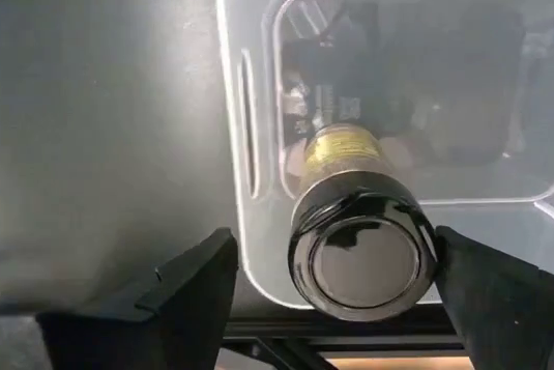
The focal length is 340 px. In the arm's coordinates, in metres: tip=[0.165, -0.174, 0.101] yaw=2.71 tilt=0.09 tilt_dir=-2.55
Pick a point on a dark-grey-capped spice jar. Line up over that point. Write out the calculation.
Dark-grey-capped spice jar: at (359, 246)
Where the gripper would land: (333, 245)
Offset right in the image ≈ 0.005 m
Offset up in the image ≈ 0.007 m
Image right, in the arm's axes = (cos(yaw), sin(yaw)) = (cos(2.71), sin(2.71)) = (-0.908, 0.418)
Image up, in the arm's axes = (-sin(yaw), cos(yaw)) = (-0.418, -0.908)
Move = offset right × image right + offset up × image up = 0.005 × (-0.908, 0.418) + 0.007 × (-0.418, -0.908) = (-0.007, -0.004) m
Target = tip + move = (0.165, -0.174) + (-0.007, -0.004) = (0.158, -0.178) m
Length of the move = √((-0.007)² + (-0.004)²) = 0.008 m
Lined up before moving (within 0.02 m)? 0.008 < 0.02, so yes
